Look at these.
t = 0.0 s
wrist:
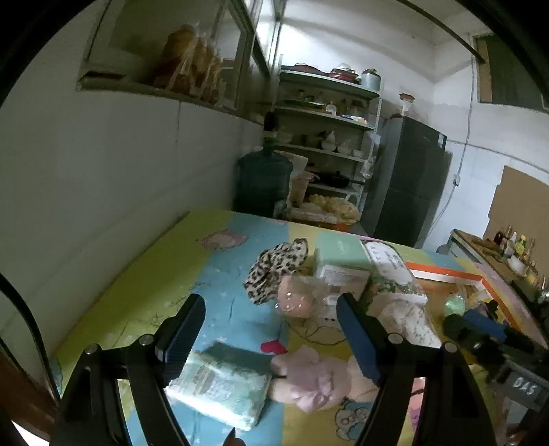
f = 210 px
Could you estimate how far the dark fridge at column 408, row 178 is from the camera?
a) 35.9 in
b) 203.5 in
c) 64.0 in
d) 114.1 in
c
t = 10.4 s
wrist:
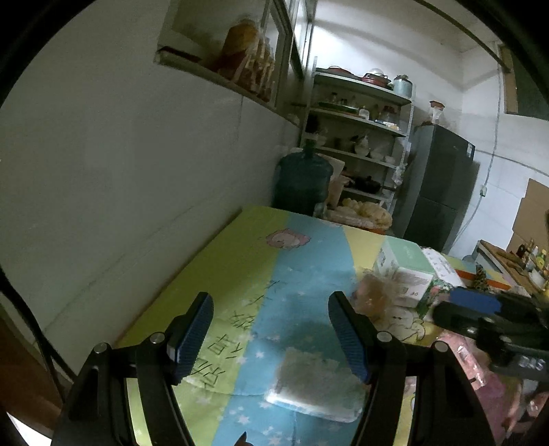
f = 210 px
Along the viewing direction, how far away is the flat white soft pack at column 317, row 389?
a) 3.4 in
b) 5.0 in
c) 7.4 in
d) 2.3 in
b
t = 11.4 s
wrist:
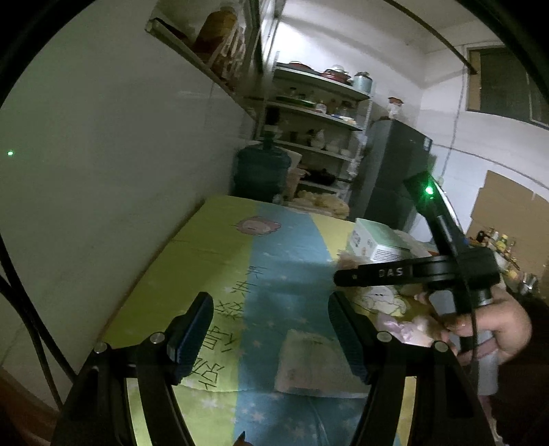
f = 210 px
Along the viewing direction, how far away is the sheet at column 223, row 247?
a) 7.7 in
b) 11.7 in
b
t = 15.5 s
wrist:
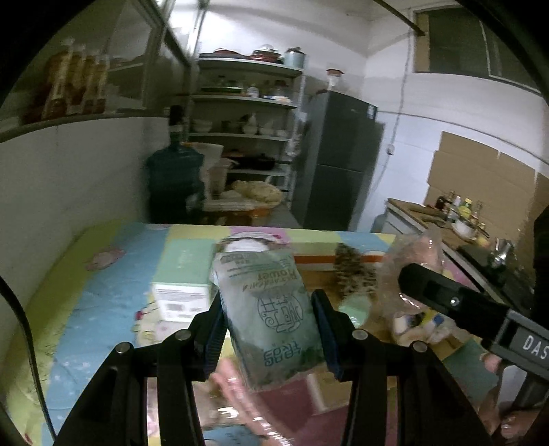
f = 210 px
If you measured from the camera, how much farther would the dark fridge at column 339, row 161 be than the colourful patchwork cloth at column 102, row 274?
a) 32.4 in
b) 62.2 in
b
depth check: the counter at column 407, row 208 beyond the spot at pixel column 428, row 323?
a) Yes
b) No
a
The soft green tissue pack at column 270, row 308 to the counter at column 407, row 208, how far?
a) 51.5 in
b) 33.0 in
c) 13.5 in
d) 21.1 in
a
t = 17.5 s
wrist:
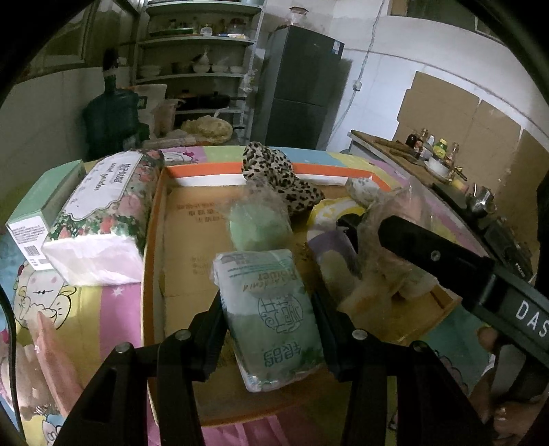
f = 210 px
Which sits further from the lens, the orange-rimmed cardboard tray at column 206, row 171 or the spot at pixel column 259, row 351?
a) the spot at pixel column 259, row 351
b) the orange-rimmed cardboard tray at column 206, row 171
b
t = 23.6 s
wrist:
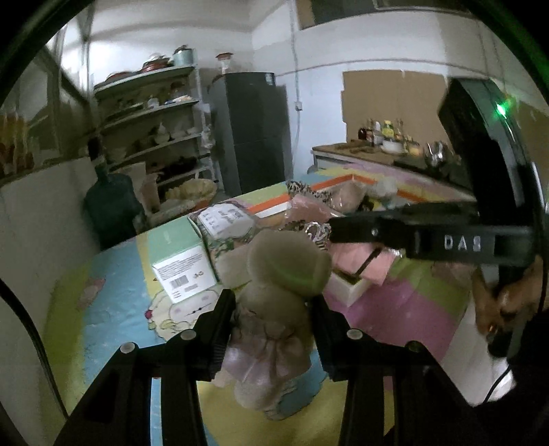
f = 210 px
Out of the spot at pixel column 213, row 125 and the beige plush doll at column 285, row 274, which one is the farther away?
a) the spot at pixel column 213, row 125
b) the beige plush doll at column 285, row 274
a
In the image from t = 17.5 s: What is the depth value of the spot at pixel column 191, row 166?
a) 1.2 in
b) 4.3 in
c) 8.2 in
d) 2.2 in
c
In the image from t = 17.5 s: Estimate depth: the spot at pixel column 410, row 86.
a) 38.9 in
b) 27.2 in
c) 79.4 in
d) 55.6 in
a
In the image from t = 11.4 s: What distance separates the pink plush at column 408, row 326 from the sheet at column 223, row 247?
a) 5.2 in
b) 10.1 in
b
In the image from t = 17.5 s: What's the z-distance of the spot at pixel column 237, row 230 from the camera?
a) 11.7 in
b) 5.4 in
b
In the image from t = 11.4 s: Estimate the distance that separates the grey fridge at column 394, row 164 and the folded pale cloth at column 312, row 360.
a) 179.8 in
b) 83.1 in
b
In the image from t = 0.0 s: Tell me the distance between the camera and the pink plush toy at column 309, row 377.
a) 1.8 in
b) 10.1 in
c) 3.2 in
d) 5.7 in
d
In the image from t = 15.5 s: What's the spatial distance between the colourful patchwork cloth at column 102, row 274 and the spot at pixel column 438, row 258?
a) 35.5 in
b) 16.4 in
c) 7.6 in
b
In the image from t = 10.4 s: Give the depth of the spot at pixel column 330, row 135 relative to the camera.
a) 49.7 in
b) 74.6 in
b
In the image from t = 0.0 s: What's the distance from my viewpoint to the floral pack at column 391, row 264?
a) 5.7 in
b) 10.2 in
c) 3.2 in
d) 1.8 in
b
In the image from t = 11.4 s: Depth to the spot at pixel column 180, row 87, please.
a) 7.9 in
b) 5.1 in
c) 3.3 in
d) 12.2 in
a
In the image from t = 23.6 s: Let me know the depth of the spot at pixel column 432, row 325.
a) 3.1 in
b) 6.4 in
b
